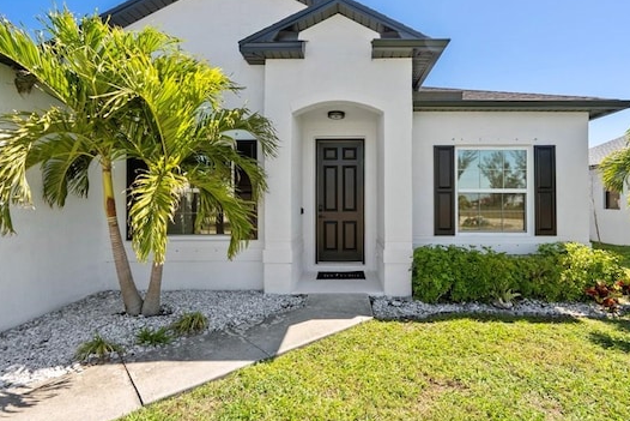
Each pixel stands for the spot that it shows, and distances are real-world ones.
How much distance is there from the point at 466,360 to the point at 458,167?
4.32 meters

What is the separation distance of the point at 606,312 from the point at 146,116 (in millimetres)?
7680

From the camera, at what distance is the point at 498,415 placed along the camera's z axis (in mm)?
2900

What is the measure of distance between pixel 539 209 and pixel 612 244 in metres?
9.72

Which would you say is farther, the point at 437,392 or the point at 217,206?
the point at 217,206

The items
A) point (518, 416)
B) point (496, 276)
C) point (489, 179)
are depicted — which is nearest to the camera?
point (518, 416)

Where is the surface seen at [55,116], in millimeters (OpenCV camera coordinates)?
(-3351, -1229, 4417)

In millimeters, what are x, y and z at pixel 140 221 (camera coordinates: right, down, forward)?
(-2019, 113, 3972)

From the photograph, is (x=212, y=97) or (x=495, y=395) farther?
(x=212, y=97)

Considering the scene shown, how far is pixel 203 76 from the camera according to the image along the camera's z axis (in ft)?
14.3

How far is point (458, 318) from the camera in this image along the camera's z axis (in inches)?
201

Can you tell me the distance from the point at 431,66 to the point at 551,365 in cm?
538

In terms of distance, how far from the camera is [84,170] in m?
5.84

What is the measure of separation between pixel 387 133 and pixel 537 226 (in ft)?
12.9

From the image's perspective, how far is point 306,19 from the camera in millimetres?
5951

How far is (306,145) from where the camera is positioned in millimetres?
7593

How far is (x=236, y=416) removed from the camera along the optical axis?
3.08m

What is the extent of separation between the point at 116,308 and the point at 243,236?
8.86ft

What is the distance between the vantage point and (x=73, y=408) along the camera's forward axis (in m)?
3.30

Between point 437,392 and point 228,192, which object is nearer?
point 437,392

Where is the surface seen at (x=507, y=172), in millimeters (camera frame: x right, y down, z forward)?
(4249, -852, 6873)

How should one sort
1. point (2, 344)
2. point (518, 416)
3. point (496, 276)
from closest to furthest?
point (518, 416)
point (2, 344)
point (496, 276)

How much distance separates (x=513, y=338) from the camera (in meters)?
4.33
